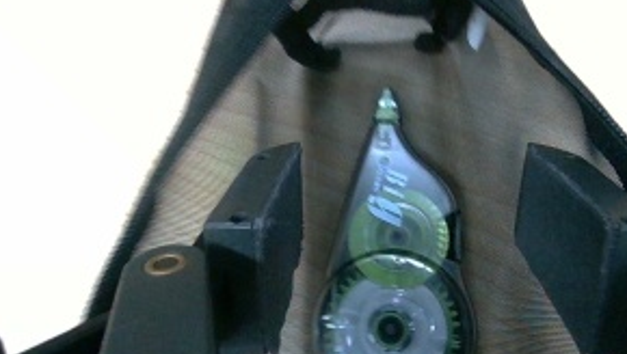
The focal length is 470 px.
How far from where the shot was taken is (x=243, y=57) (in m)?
0.109

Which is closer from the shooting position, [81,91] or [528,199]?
[528,199]

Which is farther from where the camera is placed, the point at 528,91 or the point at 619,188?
the point at 528,91

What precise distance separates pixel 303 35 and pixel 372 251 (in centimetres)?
8.1

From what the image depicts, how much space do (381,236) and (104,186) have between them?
109 mm

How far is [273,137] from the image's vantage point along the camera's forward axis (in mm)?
177

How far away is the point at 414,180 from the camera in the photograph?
0.145m

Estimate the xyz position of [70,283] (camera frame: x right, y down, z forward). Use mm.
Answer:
(-85, 37, 176)

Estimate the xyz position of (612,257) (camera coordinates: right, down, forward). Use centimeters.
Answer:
(4.5, 1.2, 6.7)

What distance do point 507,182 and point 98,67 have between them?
0.546 feet

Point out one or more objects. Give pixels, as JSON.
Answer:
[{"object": "clear teardrop-shaped plastic correction-tape dispenser", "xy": [398, 290]}, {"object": "open black mesh-lined zip pouch", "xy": [234, 76]}]

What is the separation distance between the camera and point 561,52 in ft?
0.539

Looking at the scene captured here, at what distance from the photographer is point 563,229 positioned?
0.080 m

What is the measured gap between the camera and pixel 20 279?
0.180 m

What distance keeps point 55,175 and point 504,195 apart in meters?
0.166

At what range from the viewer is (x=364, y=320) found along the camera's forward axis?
121mm

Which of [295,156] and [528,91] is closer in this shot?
[295,156]

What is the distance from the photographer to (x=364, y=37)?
180 millimetres
